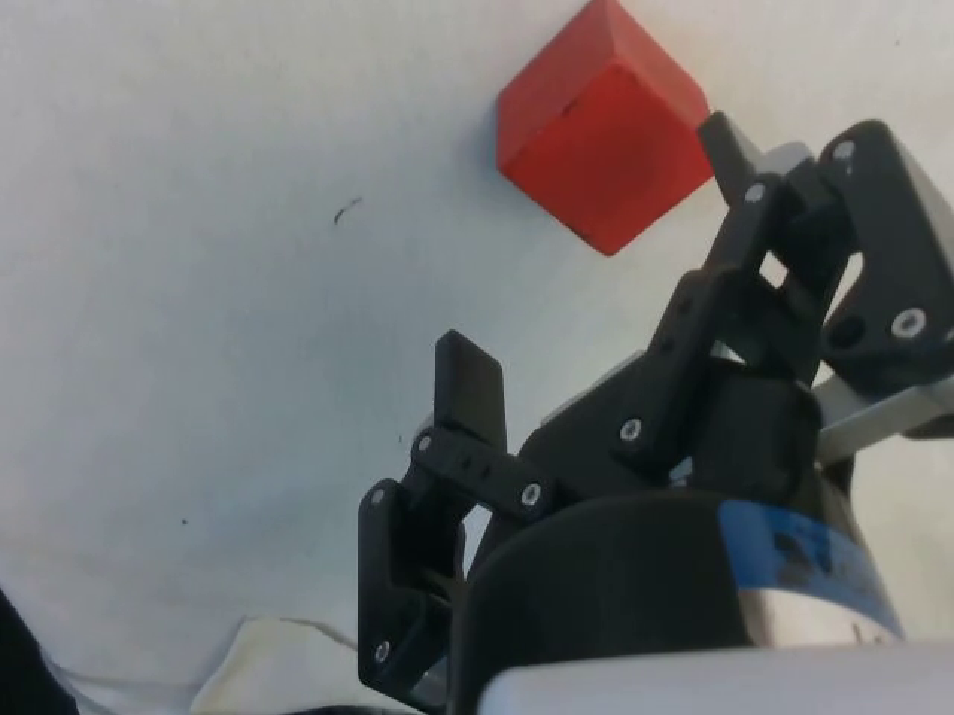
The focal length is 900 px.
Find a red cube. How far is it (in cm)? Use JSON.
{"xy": [602, 125], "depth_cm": 26.2}
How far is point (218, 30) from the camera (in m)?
0.301
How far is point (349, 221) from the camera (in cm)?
34.8
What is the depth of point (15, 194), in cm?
34.5
